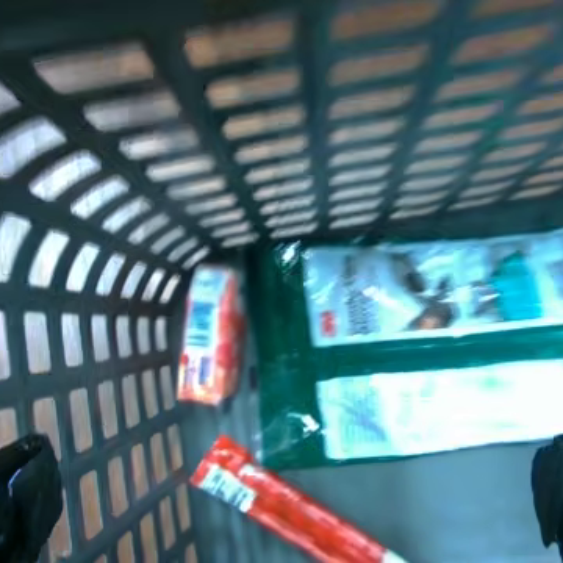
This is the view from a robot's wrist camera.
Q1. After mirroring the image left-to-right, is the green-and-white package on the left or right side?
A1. left

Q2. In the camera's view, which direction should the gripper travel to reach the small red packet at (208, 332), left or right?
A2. left

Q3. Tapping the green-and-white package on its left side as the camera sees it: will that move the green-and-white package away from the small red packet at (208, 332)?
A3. yes

